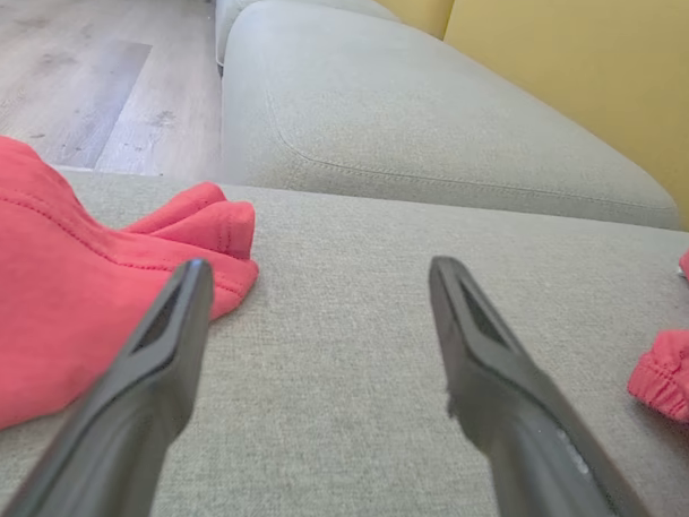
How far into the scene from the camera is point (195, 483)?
0.176 meters

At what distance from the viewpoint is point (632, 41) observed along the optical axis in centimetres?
89.3

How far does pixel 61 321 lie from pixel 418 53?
39.65 inches

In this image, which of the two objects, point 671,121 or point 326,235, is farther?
point 671,121

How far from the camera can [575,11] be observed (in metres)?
1.040

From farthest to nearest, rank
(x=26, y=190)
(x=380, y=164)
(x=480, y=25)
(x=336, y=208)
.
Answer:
(x=480, y=25)
(x=380, y=164)
(x=336, y=208)
(x=26, y=190)

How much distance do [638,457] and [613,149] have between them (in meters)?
0.695

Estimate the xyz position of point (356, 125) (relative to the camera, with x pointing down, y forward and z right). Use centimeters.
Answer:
(-15.4, 63.3, 1.4)

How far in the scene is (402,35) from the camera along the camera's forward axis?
126.2 cm

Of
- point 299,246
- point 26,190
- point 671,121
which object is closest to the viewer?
point 26,190

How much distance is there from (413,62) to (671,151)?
1.395 feet

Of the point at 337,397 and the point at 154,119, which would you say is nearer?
the point at 337,397

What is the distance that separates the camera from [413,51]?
1.084 m

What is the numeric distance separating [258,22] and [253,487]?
1.142 metres

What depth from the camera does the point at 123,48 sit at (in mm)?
1982

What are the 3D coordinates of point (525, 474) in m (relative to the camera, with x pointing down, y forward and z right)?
(0.027, 0.071, 0.023)

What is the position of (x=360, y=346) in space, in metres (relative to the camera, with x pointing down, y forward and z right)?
(0.039, 0.249, 0.007)

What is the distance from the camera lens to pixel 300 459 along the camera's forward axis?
193mm

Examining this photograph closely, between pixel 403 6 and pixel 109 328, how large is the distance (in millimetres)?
1887

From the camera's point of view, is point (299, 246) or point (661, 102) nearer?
point (299, 246)

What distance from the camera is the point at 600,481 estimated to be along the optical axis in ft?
0.223

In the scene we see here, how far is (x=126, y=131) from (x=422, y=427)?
1316 mm

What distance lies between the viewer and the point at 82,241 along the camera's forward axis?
0.680 ft
